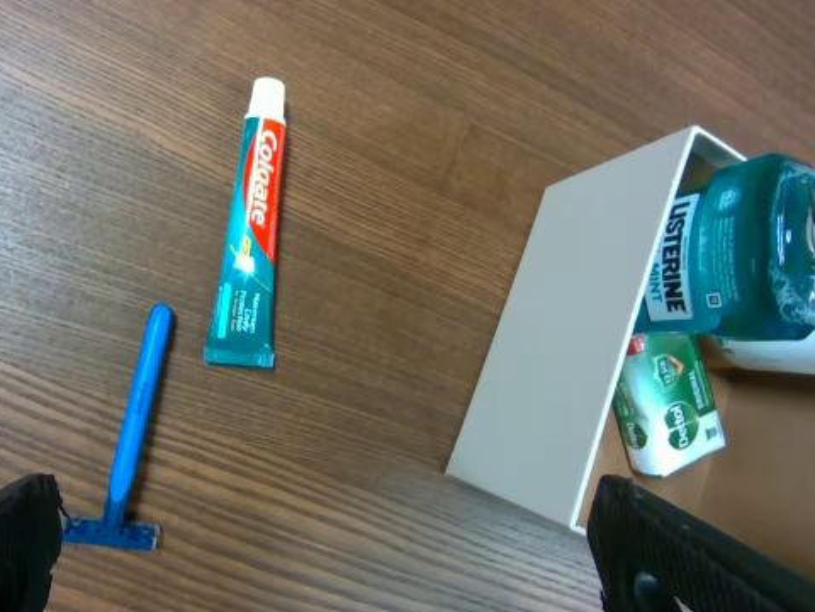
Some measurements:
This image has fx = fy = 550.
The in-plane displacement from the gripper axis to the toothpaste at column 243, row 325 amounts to 41 millimetres left and 54 millimetres down.
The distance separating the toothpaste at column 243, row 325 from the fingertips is 181 millimetres.
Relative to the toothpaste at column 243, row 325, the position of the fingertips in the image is lower.
